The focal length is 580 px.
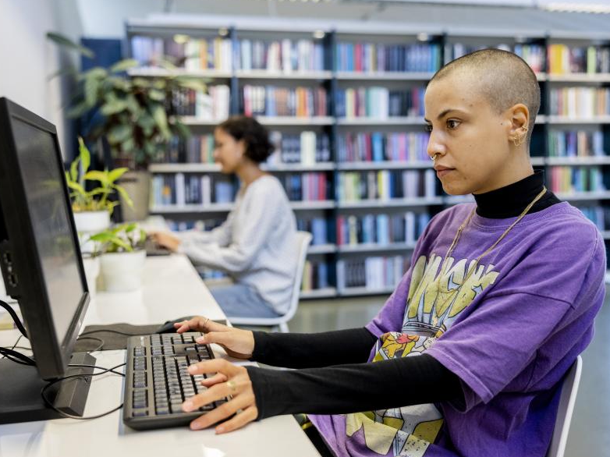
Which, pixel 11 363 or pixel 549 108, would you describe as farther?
pixel 549 108

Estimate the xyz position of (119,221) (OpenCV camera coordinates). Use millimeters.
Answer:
(-1006, -40, 3156)

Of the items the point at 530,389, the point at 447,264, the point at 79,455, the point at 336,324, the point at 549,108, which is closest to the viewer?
the point at 79,455

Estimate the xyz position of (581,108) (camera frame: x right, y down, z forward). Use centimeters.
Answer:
(240, -104, 507)

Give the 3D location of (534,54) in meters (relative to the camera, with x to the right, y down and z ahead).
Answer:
(1.96, -1.48, 4.97)

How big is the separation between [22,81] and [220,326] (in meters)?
1.93

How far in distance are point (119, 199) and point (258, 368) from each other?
8.84ft

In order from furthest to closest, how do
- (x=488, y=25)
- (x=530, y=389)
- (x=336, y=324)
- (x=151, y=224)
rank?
(x=488, y=25) → (x=336, y=324) → (x=151, y=224) → (x=530, y=389)

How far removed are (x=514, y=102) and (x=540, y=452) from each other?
594mm

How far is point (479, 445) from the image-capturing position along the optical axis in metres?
0.93

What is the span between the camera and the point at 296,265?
8.48 feet

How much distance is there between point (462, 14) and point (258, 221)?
17.0ft

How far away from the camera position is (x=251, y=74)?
4526mm

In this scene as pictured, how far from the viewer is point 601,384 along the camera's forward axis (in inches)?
111

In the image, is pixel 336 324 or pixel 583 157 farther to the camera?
pixel 583 157

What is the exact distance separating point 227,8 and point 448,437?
6132 mm

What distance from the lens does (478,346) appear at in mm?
875

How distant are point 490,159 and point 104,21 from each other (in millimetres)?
5496

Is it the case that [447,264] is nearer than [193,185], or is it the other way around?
[447,264]

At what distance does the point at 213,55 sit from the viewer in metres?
4.49

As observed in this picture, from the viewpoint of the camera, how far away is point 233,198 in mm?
4642

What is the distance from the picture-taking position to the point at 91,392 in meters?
0.91

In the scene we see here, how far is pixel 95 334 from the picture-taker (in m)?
1.24
